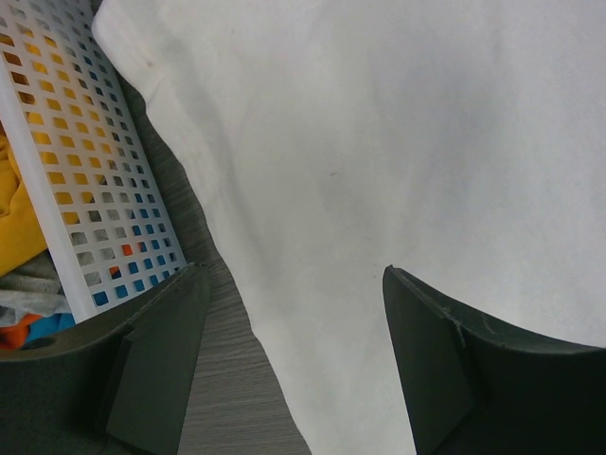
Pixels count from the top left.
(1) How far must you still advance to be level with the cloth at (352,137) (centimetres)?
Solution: Approx. 8.9 centimetres
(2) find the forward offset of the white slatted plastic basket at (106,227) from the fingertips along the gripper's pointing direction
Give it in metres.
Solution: Approx. 0.047 metres
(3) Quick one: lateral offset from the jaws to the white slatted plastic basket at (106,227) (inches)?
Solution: Left by 4.0 inches
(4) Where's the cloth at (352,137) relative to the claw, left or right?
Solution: Right
